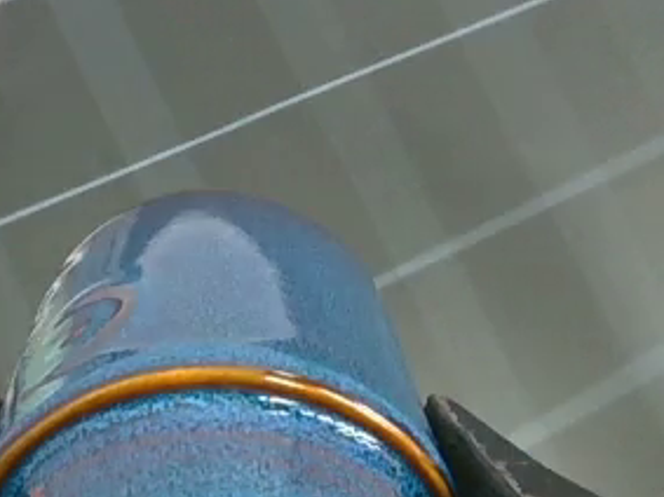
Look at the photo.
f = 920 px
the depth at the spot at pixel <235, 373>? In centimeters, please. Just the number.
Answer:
10.1
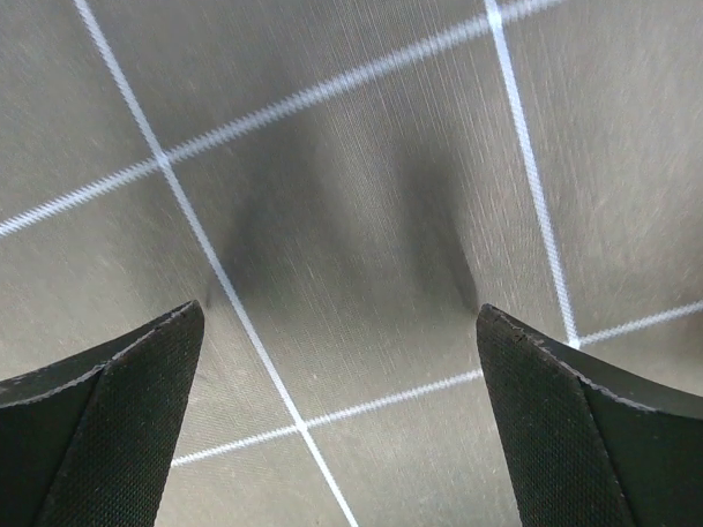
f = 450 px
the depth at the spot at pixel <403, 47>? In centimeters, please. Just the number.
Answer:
12.6
